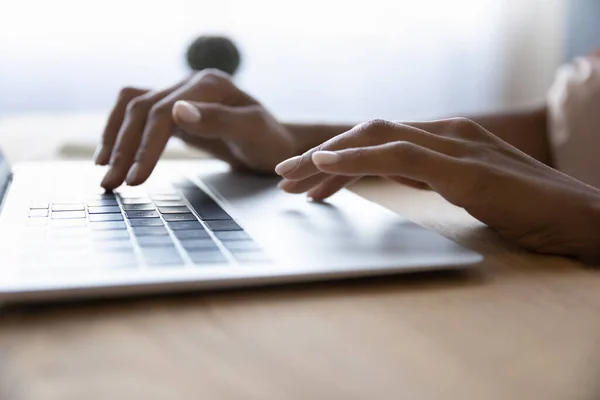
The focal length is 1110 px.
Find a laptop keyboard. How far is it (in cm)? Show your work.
Pixel: (142, 229)
Edge pixels: (28, 223), (258, 245)
Size in the image = sqrt((258 - 28)^2 + (245 - 223)^2) = 231 px
True size ≈ 15.0 cm
Distance from the camera = focal length * true size / size in the image = 1110 * 15.0 / 231 = 72.1 cm
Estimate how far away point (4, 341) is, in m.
0.579
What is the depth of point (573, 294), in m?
0.656
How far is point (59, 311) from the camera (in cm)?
60.6
